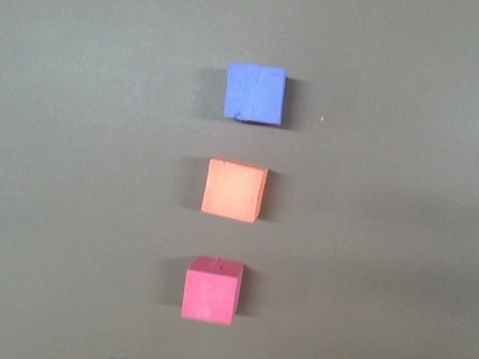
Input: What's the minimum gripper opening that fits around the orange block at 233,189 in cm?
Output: 6.5
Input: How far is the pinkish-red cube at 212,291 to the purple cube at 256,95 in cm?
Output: 23.0
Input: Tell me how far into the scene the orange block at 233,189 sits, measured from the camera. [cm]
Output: 53.0
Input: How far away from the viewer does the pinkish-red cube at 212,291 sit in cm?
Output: 54.8
